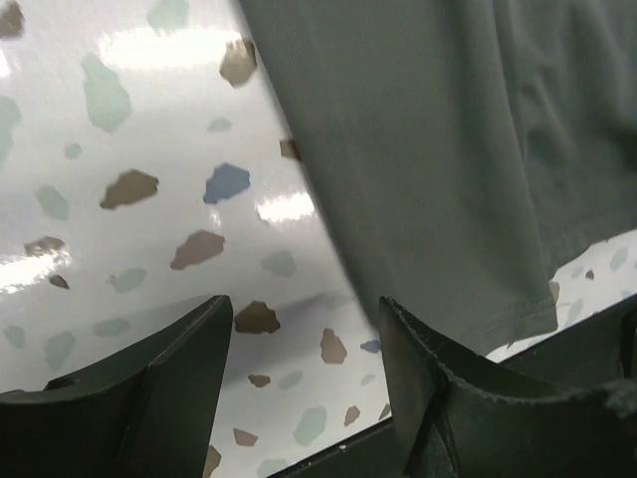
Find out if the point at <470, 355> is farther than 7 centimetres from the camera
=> yes
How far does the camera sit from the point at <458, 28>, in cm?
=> 16.6
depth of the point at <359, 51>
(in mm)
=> 151
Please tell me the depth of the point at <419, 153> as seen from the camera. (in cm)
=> 17.3
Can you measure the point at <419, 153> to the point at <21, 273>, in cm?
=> 15.6
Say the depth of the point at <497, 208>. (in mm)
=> 191
